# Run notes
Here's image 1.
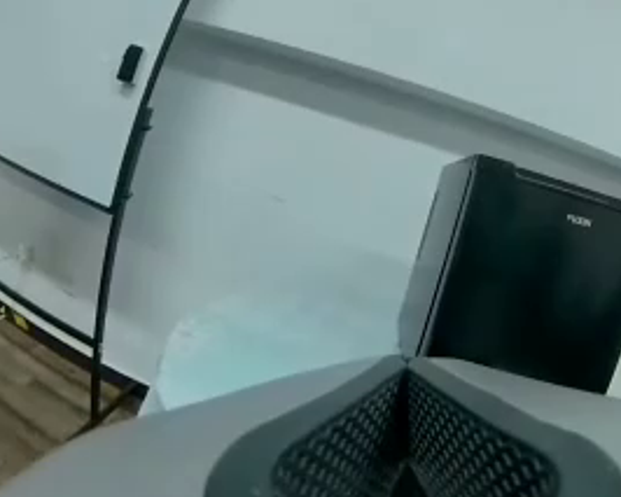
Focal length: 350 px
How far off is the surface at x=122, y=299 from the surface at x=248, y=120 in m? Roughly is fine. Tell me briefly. Approximately 0.9m.
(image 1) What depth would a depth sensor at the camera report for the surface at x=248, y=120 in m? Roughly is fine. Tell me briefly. Looks like 1.2m.
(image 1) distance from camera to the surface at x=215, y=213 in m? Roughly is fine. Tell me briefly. 1.3m or so.
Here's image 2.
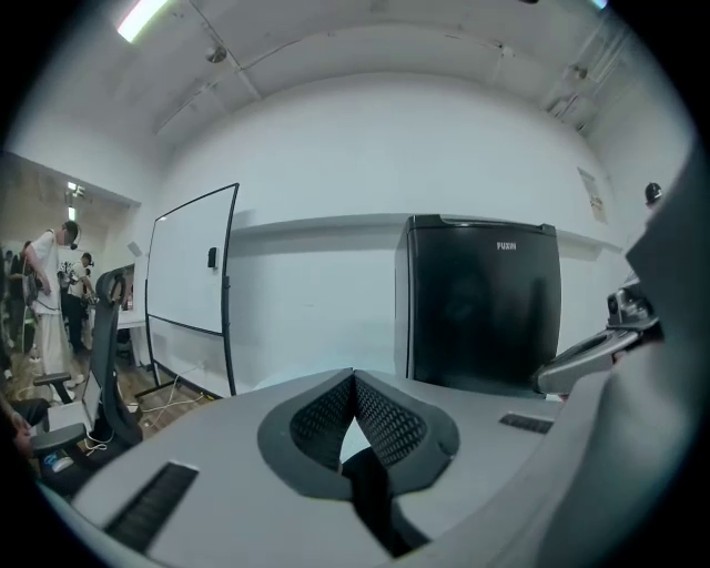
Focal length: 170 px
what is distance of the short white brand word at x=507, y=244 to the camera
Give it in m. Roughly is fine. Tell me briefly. Depth: 0.3m.
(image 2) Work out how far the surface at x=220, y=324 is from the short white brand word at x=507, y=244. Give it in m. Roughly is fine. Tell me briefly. Looks like 1.2m.
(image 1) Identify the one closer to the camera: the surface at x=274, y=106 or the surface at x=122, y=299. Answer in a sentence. It looks like the surface at x=274, y=106 is nearer.
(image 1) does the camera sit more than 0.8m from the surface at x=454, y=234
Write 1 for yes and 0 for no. 0
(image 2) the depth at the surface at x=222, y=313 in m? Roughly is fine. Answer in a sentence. It's about 0.7m away.
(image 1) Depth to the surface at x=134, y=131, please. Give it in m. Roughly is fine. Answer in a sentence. It's roughly 1.0m from the lens.
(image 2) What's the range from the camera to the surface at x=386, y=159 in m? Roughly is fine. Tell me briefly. Estimated at 0.8m.
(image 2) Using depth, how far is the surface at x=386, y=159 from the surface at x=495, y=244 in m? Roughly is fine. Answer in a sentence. My estimate is 0.9m.
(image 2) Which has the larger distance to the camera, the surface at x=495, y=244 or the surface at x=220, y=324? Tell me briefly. Farther: the surface at x=220, y=324
